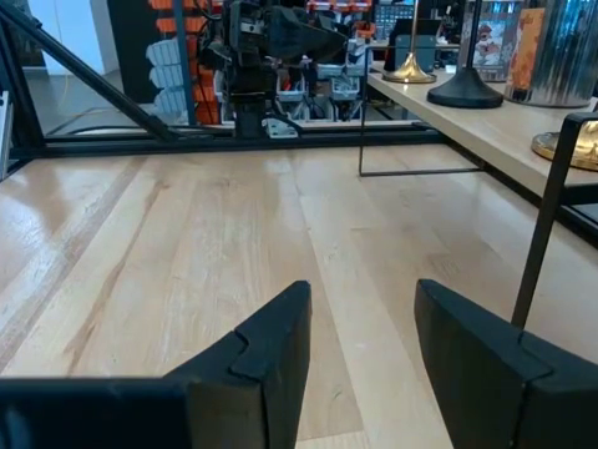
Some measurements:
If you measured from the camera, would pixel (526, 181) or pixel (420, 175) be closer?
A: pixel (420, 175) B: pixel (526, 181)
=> B
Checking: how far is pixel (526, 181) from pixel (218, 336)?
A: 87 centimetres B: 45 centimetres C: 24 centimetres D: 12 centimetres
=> C
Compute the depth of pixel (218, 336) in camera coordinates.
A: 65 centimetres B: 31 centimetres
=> B
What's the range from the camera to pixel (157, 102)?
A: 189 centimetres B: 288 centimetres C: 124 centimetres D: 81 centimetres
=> B
